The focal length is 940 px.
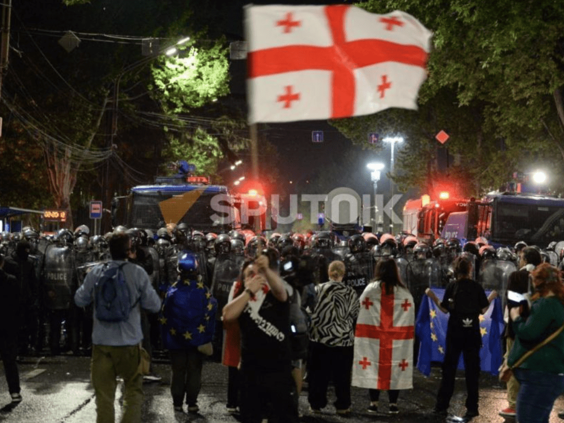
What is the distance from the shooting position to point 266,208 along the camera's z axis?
26.7 meters

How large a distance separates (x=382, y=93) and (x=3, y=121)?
1184 inches

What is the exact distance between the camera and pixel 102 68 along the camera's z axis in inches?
1432

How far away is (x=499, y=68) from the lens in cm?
2533

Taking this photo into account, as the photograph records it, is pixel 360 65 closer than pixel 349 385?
Yes

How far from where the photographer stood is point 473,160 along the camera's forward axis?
48981mm

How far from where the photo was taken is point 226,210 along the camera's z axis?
20036mm

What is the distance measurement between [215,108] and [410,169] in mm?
11206

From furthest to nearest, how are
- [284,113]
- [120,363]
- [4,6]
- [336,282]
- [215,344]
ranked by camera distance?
[4,6] > [215,344] > [336,282] > [120,363] > [284,113]

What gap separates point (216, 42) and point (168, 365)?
30.7 m

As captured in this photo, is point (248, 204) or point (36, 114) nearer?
point (248, 204)

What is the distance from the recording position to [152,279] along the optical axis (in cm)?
1311

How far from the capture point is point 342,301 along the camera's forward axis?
9929 mm

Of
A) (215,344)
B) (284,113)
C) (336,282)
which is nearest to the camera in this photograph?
(284,113)

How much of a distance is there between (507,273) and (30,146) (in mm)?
26344

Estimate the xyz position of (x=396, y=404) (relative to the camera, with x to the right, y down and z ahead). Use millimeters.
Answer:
(1289, 2168, 10608)

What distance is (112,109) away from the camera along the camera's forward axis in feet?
114

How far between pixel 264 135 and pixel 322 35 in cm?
6917

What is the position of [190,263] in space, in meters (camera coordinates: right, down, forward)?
(-0.93, 0.53, 9.65)

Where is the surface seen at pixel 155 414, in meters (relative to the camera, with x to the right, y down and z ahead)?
(-1.32, 2.11, 9.81)

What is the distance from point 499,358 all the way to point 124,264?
19.5 ft

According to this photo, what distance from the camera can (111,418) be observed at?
25.3ft

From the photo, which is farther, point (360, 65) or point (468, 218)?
point (468, 218)
